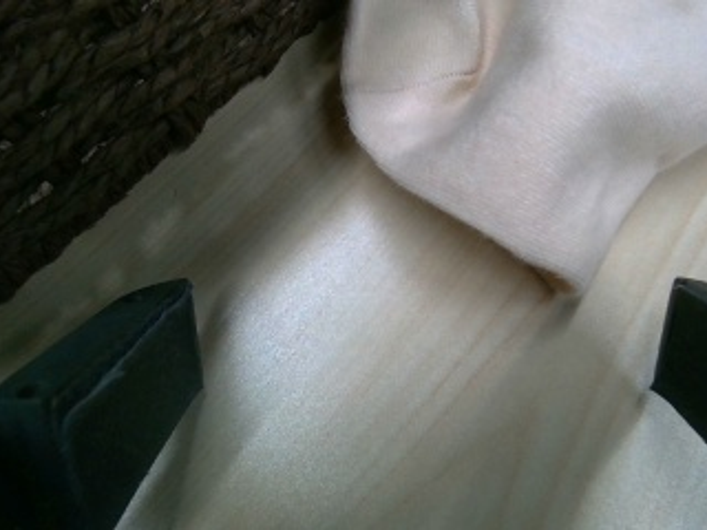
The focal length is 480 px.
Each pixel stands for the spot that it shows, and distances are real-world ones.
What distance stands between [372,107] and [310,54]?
0.034 metres

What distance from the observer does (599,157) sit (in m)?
0.088

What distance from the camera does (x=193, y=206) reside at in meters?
0.111

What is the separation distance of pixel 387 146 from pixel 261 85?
4.4 centimetres

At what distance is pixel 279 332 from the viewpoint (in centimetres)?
10.2

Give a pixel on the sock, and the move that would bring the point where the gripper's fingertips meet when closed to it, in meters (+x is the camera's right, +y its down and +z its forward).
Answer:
(531, 122), offset (0.015, -0.032, -0.031)

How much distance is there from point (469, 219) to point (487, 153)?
0.040 ft

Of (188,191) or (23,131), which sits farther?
(188,191)

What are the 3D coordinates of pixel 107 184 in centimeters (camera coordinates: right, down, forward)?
(-5.1, -1.7, 10.3)

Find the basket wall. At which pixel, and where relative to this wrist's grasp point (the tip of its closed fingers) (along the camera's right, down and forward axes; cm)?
[45, 122], offset (-6.9, -3.2, -2.7)

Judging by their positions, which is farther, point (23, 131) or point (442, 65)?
point (442, 65)

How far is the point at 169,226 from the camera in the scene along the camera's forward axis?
110 millimetres

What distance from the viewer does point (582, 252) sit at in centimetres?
9.0

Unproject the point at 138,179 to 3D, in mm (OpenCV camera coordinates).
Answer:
(-49, -19, 112)

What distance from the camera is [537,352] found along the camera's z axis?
102mm

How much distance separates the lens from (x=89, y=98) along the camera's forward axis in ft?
0.293

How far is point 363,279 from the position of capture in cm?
10.6

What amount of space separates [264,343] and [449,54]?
7.5 cm
